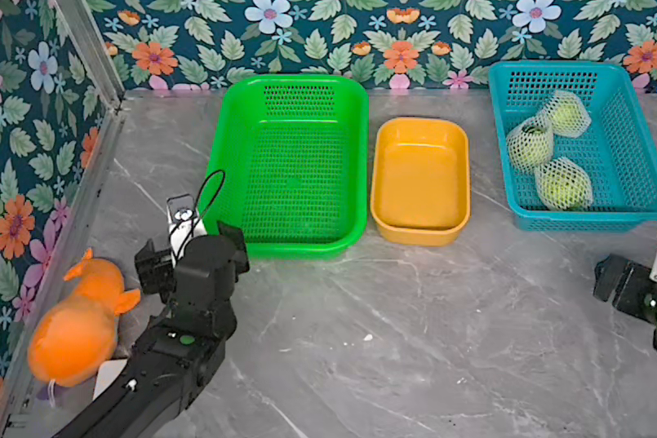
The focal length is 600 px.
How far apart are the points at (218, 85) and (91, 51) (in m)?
0.248
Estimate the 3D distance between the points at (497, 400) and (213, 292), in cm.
44.8
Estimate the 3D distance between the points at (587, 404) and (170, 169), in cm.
79.7
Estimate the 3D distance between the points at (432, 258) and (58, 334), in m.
0.568
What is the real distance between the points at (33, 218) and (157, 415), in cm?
59.3
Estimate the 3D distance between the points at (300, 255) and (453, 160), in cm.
33.6
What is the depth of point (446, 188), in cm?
106.6
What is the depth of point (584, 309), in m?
0.935
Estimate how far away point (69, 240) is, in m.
1.073
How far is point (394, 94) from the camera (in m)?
1.256
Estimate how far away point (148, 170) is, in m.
1.113
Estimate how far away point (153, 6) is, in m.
1.103
